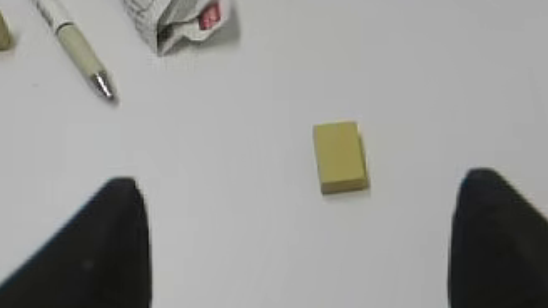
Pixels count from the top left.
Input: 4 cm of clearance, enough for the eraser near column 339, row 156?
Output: yes
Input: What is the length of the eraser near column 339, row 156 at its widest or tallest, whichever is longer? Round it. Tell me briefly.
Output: 3 cm.
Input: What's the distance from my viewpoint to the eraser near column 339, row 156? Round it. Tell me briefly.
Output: Maybe 38 cm.
